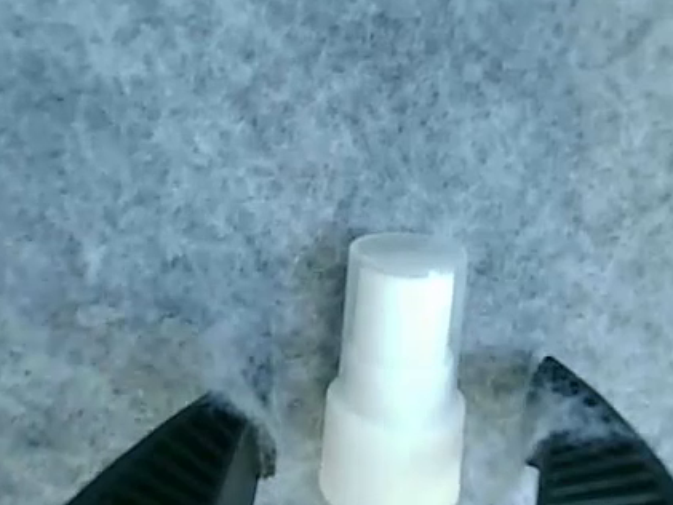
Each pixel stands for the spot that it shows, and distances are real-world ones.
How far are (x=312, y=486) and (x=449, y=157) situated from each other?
6.5 cm

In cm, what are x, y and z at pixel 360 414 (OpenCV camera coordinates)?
(0.4, 2.5, 11.0)

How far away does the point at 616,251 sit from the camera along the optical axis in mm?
119

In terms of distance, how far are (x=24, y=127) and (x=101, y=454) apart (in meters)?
0.059

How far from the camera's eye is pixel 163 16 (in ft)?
0.344

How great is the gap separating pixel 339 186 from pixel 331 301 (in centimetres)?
2.0

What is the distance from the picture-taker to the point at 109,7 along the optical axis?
0.342 ft

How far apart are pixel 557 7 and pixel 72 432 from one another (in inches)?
4.15

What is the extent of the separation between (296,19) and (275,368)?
57mm

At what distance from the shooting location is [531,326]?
0.403 feet

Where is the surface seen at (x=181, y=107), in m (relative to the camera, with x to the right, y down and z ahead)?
(-0.023, -0.022, 0.109)

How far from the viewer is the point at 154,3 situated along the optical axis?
104mm

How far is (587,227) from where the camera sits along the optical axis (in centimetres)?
11.8

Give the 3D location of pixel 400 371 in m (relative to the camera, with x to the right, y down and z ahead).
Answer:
(0.009, 0.018, 0.107)

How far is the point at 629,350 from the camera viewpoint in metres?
0.125

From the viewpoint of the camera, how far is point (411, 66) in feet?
0.356

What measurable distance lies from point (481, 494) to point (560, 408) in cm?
3.4

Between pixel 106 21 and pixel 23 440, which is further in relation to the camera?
pixel 23 440

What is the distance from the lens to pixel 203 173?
11.2 cm
